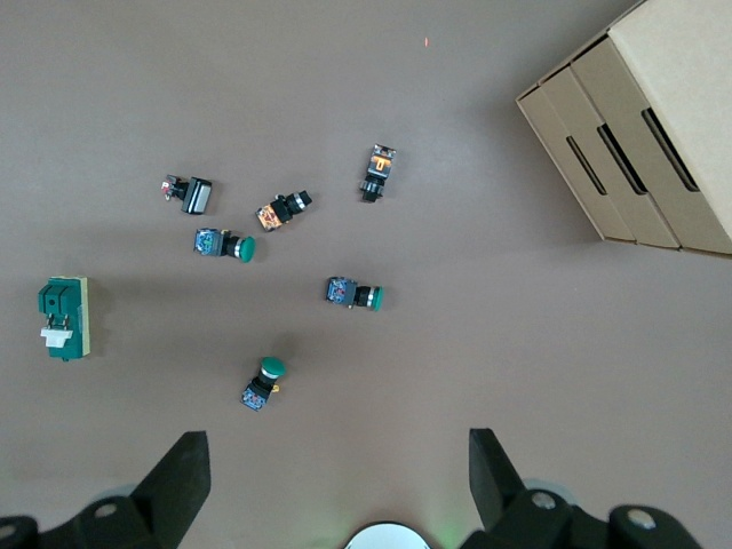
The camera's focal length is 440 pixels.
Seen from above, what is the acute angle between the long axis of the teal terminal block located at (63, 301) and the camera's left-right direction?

87°

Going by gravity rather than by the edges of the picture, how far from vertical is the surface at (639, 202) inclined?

0°

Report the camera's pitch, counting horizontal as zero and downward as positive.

81°

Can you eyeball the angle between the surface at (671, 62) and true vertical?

89°

